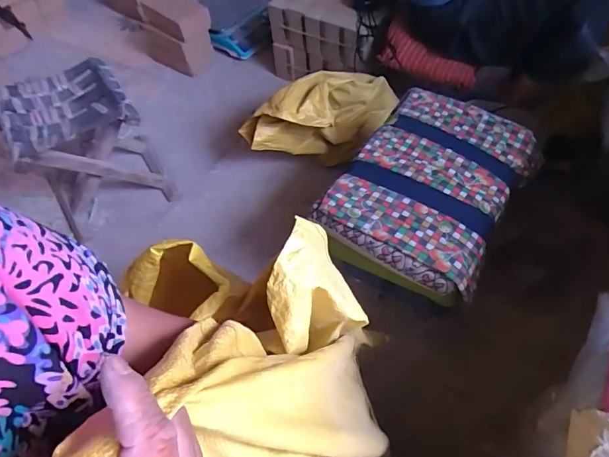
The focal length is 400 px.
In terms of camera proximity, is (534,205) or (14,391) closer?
(14,391)

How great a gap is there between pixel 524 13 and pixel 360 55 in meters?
0.446

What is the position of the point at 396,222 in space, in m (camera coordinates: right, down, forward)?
(0.165, -0.010, 0.708)

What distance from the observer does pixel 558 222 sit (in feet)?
3.121

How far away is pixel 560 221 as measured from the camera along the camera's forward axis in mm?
949

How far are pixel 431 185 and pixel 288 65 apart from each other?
852 millimetres

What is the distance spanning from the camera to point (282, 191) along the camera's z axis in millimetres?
1214

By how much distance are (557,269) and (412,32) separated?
72.4 centimetres

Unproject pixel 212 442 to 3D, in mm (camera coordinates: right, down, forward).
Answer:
(-61, 145, 280)

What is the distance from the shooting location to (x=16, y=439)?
245mm

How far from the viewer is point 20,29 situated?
174.7cm

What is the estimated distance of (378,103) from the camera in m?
1.168

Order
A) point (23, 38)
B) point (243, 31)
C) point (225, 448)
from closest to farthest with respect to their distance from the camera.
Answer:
1. point (225, 448)
2. point (243, 31)
3. point (23, 38)

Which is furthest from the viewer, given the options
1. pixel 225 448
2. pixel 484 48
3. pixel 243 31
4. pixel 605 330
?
pixel 243 31

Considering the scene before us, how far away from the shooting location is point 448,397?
0.814 m

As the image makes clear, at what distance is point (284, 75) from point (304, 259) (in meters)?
1.144

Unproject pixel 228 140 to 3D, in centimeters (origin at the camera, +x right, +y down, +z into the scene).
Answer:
(-23.8, -27.9, 131.1)

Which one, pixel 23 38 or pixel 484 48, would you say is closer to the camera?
pixel 484 48

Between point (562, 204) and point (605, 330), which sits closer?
point (605, 330)

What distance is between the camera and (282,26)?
4.287 feet

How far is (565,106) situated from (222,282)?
1016mm

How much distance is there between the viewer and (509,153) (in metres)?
0.804

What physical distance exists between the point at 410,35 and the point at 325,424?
1.060 meters
